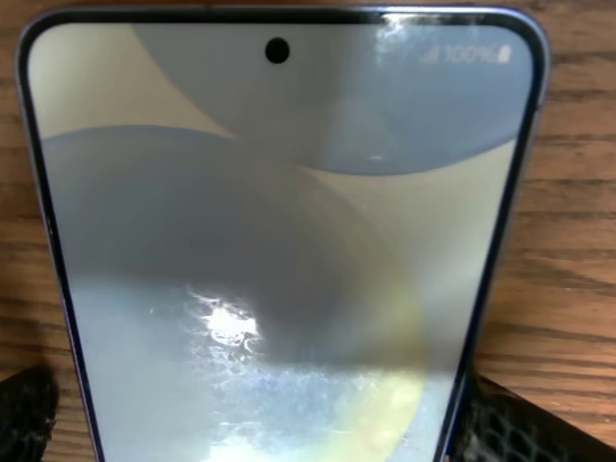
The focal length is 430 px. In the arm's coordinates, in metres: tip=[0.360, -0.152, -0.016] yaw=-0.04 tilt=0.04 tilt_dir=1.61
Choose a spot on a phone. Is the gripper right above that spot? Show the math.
Phone: pixel (280, 226)
Spot straight below the gripper: (250, 392)
Gap right in the picture ~ 0.004 m
Gap up in the picture ~ 0.043 m
Picture right, in the arm's axes = (cos(yaw), sin(yaw)) = (cos(-0.04), sin(-0.04)) = (0.999, -0.040)
Picture up, in the arm's axes = (-sin(yaw), cos(yaw)) = (0.040, 0.999)
Move = gap right * picture right + gap up * picture up = 0.004 * (0.999, -0.040) + 0.043 * (0.040, 0.999) = (0.006, 0.043) m
Target = tip + move = (0.360, -0.152) + (0.006, 0.043) = (0.366, -0.109) m
Length of the move = sqrt(0.006**2 + 0.043**2) = 0.043 m
Lined up (within 0.02 m)? 0.043 >= 0.02, so no
